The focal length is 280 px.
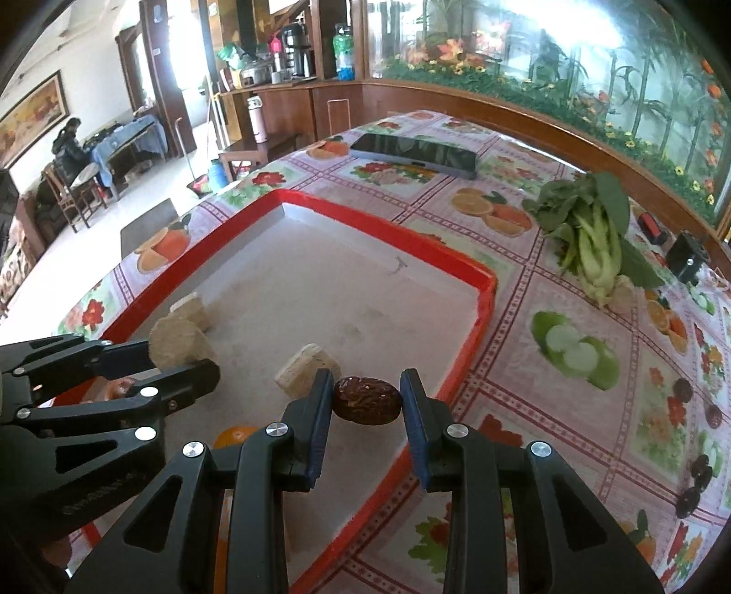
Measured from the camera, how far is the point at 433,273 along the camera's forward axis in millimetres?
191

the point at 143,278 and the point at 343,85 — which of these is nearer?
the point at 143,278

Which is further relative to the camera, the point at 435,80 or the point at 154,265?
the point at 435,80

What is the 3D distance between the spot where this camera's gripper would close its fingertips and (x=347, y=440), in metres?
0.034

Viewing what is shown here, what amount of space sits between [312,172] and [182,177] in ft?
8.965

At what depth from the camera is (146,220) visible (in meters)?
0.796

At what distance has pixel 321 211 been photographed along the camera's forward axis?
0.722 feet

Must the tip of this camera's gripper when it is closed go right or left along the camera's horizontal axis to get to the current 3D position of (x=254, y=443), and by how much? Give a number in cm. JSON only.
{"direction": "left", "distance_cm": 3.3}

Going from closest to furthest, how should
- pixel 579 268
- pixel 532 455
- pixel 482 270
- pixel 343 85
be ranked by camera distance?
pixel 532 455
pixel 482 270
pixel 579 268
pixel 343 85

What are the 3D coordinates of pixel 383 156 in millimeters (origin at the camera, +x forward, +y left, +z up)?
(316, -25, 185)

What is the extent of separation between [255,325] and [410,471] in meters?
0.130

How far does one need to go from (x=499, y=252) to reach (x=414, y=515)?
0.669 feet

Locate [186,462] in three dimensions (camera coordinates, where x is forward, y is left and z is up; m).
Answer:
(0.058, 0.050, -0.044)

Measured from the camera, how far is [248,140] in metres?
1.257

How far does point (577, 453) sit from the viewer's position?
0.114 m

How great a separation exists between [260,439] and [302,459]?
0.014 metres

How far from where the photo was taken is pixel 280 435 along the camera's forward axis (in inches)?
2.96

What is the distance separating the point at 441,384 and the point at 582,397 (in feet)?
0.335

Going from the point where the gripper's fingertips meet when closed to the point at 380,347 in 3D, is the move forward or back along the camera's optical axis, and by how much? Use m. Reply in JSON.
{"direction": "forward", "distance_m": 0.035}

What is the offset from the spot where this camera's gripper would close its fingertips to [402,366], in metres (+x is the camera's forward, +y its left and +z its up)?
(0.028, -0.021, 0.002)

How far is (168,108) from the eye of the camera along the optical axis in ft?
6.722

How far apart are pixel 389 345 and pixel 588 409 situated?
14.2cm

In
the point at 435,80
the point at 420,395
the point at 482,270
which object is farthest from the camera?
the point at 435,80

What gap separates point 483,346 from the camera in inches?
6.49

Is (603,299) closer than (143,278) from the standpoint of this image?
Yes

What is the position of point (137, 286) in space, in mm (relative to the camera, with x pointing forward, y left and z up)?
(198, 209, 17)

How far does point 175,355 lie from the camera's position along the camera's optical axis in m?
0.118
